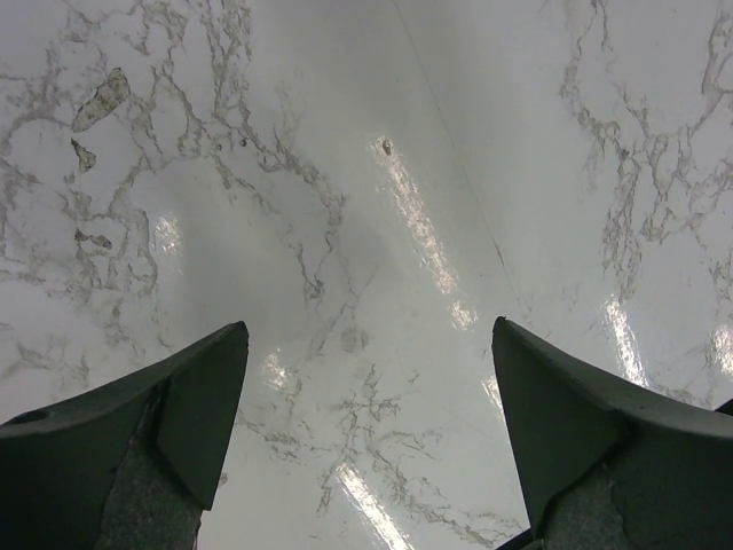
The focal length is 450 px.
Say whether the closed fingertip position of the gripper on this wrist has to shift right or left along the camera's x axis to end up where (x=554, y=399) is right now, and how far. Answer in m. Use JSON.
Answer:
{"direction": "right", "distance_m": 0.042}

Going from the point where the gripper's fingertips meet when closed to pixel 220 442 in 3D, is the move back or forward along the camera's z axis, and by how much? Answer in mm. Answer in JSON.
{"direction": "back", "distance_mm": 26}

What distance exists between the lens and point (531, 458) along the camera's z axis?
0.372 ft

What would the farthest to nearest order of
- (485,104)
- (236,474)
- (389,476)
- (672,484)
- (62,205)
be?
(389,476) → (236,474) → (485,104) → (62,205) → (672,484)

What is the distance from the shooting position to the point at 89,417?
7.3cm

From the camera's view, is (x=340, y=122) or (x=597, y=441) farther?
(x=340, y=122)

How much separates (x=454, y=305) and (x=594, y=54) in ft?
0.42

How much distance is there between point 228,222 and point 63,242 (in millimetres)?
60

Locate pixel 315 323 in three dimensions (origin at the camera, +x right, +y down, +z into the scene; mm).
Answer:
(-25, 21, 199)

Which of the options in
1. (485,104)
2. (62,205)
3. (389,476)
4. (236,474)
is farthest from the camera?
(389,476)

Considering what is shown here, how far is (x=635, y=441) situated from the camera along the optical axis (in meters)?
0.07

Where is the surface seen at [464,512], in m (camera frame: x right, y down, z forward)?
(0.051, 0.133, 0.251)

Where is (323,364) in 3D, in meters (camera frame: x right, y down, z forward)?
(-0.023, 0.040, 0.206)

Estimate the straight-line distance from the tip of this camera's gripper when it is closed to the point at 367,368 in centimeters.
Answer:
6.7

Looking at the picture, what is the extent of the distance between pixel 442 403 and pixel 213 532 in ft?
0.42

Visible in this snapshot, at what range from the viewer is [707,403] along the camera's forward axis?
27.5cm

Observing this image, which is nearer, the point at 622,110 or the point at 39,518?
the point at 39,518

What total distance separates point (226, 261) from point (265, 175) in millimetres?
38

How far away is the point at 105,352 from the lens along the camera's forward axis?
0.594 ft

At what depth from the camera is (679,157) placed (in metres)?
0.22

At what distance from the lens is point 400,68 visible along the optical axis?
17.8 cm

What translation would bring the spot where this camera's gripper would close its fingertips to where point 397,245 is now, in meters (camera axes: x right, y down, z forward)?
(0.013, -0.032, 0.049)

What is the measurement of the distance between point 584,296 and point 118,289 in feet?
0.71

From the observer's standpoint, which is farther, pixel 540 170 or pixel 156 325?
pixel 540 170

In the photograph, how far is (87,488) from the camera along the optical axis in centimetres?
6.7

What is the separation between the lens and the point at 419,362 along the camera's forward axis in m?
0.22

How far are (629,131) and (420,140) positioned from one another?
104 millimetres
